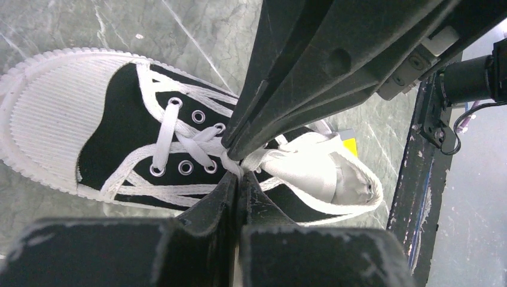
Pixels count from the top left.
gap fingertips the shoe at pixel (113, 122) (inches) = 3.0
